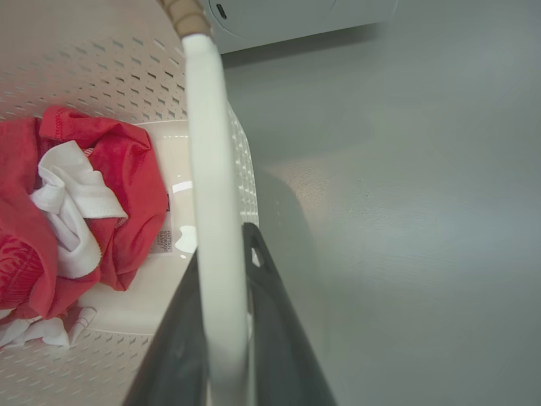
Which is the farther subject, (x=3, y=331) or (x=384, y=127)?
(x=384, y=127)

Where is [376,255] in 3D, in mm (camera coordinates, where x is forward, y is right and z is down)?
(264, 97, 49)

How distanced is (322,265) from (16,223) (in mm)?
243

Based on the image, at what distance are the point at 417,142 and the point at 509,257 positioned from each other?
4.84 inches

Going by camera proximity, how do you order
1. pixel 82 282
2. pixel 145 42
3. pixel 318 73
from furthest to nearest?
pixel 318 73 > pixel 82 282 > pixel 145 42

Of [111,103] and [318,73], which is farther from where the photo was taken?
[318,73]

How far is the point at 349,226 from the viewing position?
0.897ft

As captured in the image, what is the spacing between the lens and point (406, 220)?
0.264 m

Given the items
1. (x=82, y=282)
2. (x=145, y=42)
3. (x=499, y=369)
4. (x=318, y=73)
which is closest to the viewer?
(x=145, y=42)

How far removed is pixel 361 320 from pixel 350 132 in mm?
178

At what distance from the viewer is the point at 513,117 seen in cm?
25.6

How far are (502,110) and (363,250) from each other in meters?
0.167

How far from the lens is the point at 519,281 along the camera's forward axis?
0.239 meters

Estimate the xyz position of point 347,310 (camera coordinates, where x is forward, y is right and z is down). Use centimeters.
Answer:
(26.2, 7.2, 10.1)

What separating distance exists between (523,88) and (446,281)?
0.178 m

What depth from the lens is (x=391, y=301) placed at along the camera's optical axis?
0.255m

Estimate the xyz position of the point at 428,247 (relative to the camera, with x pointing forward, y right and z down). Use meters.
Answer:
(0.257, 0.139, 0.039)

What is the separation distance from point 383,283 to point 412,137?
136mm

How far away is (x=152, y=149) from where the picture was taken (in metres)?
0.235

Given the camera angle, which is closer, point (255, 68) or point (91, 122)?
point (91, 122)

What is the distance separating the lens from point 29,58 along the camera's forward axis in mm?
157

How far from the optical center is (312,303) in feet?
0.884

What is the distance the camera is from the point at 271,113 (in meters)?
0.304
